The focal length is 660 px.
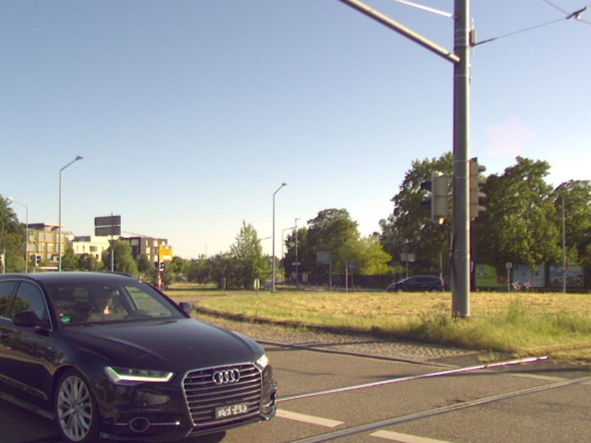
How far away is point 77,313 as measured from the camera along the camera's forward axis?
748 centimetres

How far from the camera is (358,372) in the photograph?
34.4 ft

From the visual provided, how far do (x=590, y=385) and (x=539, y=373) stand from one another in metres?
1.15

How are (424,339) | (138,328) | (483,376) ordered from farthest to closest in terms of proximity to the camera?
(424,339) → (483,376) → (138,328)

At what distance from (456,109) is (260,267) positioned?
2338 inches

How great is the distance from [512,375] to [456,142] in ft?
16.0

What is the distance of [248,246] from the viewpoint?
73016 mm

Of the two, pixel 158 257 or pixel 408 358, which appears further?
pixel 158 257

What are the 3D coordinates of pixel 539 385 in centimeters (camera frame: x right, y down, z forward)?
(323, 216, 942)

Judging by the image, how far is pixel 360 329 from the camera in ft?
54.0

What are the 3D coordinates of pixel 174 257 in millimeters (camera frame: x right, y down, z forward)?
(-12077, 3440, 64469)

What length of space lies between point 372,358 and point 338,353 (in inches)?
36.9

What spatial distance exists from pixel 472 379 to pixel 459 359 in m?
2.05

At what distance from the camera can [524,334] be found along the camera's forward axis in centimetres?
1328

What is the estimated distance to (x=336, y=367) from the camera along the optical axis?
10929 mm

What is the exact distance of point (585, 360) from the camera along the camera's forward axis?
11.8 metres

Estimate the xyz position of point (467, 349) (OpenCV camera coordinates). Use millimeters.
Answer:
(3022, 2263, 12392)

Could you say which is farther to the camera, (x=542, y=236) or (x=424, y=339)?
(x=542, y=236)

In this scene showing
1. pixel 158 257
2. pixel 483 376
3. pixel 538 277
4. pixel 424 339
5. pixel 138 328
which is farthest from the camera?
pixel 538 277

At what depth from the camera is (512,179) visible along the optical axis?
8192 cm

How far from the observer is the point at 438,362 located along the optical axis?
37.7 feet

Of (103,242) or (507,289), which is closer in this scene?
(103,242)

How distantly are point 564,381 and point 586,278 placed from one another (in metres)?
80.8
